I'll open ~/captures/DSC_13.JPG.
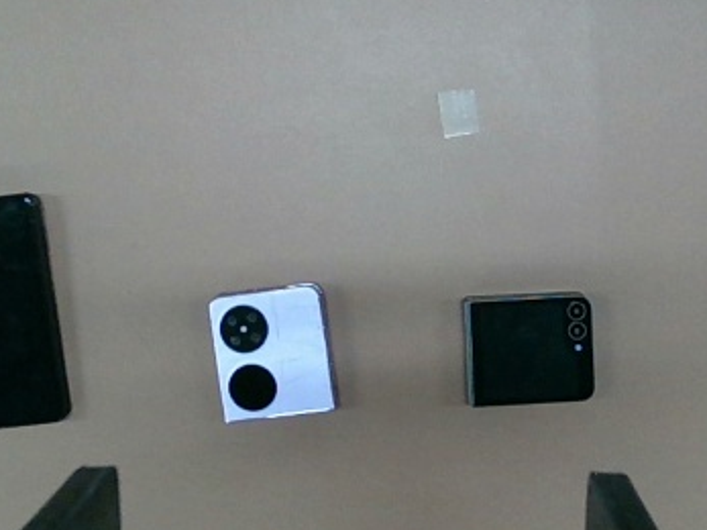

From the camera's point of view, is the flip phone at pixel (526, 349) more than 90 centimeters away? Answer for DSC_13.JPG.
No.

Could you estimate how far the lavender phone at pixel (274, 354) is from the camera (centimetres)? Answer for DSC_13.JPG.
~53.0 centimeters.

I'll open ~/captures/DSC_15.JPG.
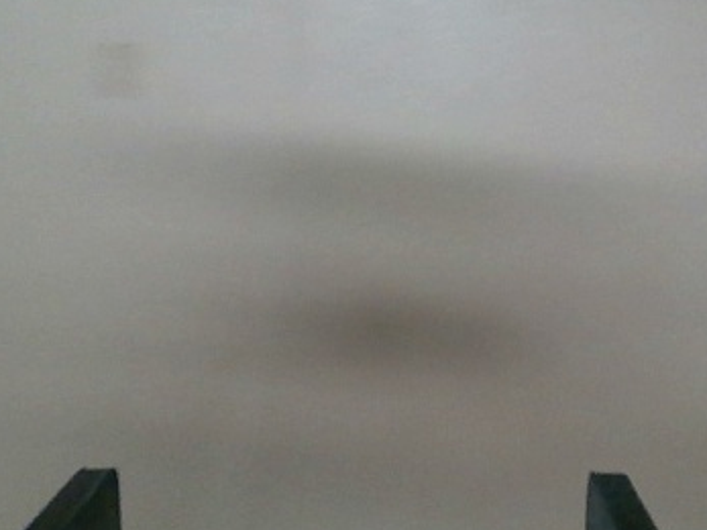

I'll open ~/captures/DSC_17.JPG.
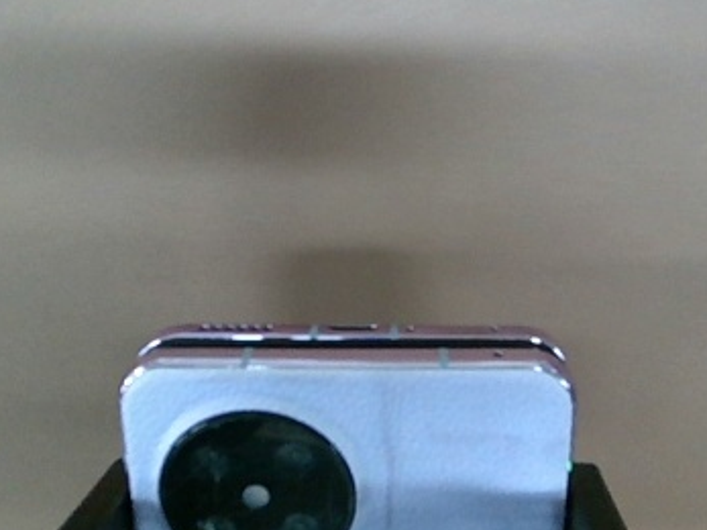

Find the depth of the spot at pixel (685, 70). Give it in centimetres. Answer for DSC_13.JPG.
~49.5 centimeters.

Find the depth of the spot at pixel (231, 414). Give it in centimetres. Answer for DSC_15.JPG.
~47.2 centimeters.

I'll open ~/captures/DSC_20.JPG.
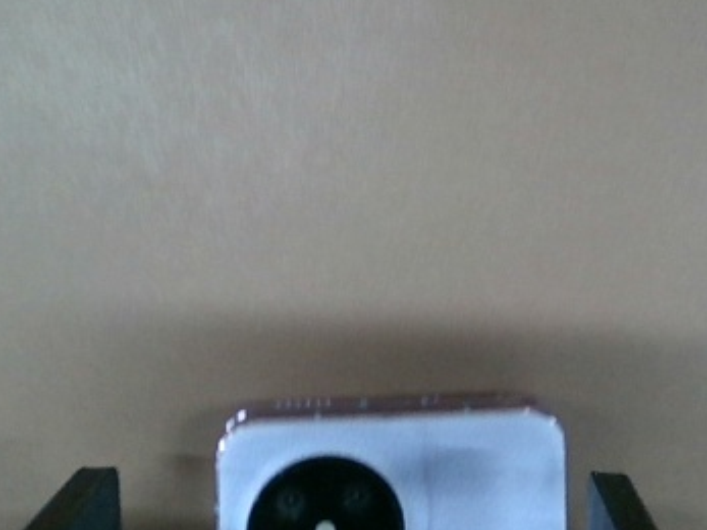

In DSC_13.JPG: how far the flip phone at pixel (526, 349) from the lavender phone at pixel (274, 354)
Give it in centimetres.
~16.5 centimeters.

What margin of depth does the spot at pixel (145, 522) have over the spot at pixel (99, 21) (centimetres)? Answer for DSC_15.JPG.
~7.4 centimeters.

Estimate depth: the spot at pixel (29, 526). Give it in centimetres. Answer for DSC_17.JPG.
~25.3 centimeters.

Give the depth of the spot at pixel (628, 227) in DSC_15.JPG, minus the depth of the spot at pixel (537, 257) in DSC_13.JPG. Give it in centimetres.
-9.3 centimeters.

